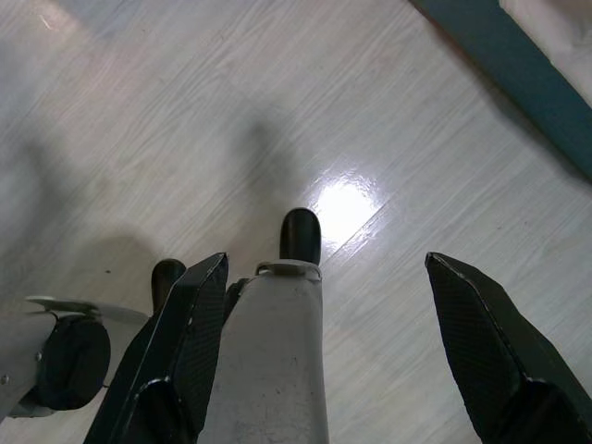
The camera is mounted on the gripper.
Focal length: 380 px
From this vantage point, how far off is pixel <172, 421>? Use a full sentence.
Seen from the camera, pixel <172, 421> lies at a depth of 7.0 cm.
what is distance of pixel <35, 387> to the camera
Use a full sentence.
In camera coordinates, pixel <35, 387> has a depth of 29.3 cm.
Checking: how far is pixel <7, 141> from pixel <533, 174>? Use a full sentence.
Pixel <7, 141> and pixel <533, 174> are 87.3 cm apart.
